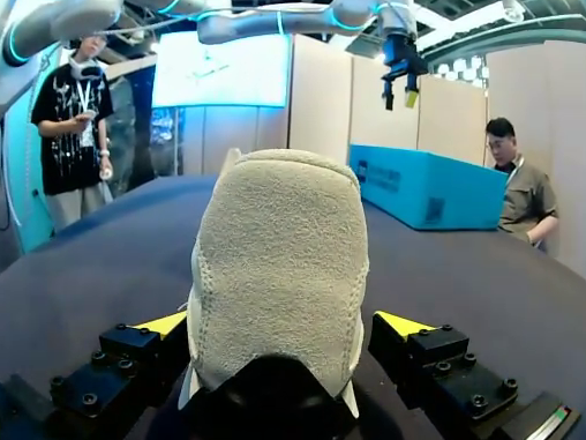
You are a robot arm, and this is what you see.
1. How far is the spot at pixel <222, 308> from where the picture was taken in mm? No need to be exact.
63
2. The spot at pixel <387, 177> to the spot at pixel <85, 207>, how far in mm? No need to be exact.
1326
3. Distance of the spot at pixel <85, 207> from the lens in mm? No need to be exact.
908
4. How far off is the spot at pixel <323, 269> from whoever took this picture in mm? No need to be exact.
66
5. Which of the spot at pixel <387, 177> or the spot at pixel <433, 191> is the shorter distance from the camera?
spot at pixel <433, 191>
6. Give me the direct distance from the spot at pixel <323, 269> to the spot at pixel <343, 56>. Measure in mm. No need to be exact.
2406
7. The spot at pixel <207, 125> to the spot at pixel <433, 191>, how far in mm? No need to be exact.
1948
